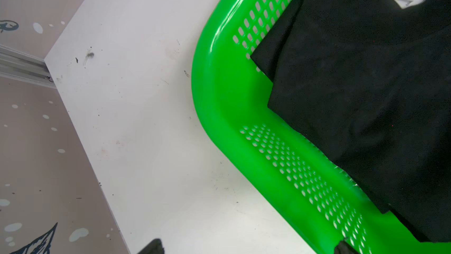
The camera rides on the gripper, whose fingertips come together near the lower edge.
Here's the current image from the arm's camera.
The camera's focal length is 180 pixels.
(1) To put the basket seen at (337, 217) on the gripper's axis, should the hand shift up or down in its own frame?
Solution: down
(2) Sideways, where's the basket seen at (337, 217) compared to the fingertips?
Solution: right 0.069 meters
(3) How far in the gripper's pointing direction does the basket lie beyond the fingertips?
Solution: 0.041 meters
